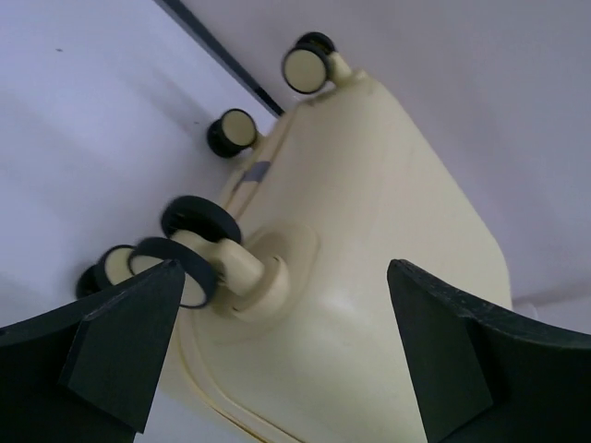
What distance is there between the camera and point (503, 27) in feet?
1.538

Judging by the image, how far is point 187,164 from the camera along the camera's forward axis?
0.446 m

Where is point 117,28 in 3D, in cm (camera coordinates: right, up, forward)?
(-22.0, 24.2, 43.6)

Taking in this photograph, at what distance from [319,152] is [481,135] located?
0.420m

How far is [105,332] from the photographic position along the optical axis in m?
0.091

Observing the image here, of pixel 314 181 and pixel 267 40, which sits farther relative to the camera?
pixel 267 40

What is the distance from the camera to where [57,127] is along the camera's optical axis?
1.149 feet

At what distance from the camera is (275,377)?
0.714 ft

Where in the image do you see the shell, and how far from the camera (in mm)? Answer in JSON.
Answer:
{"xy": [369, 240], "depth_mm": 261}

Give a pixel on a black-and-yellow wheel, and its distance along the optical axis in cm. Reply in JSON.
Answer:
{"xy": [199, 235], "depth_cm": 22.3}

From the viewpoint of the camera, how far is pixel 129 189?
38.3 cm

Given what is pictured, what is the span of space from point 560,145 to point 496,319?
64.5 centimetres

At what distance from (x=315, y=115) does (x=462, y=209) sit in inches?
8.32

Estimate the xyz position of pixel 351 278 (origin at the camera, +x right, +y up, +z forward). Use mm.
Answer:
(34, -33, 232)

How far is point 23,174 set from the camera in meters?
0.317

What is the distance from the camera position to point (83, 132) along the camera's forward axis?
36.7 cm

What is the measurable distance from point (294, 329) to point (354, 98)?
0.239 m

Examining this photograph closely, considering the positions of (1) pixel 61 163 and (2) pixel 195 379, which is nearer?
(2) pixel 195 379

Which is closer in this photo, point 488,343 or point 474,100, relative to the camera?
point 488,343
